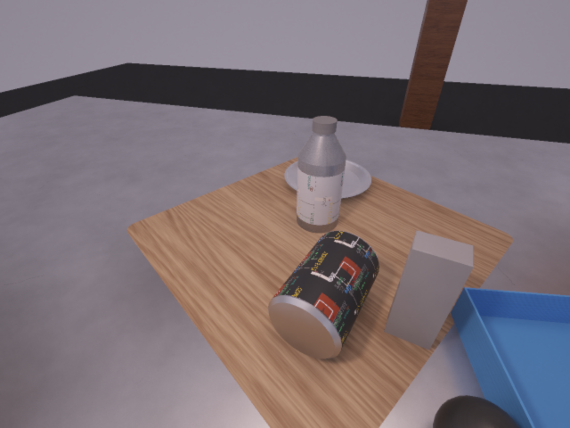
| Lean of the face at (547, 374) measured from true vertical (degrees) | 90 |
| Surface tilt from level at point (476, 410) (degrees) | 26 |
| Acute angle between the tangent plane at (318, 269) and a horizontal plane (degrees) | 10 |
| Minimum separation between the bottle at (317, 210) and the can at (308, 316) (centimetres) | 6.8 |
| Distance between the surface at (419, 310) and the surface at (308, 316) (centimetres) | 10.2 |
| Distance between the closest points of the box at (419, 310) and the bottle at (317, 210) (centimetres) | 14.5 |
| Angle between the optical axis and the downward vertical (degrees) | 54 |
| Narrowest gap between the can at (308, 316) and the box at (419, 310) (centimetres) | 2.3 |
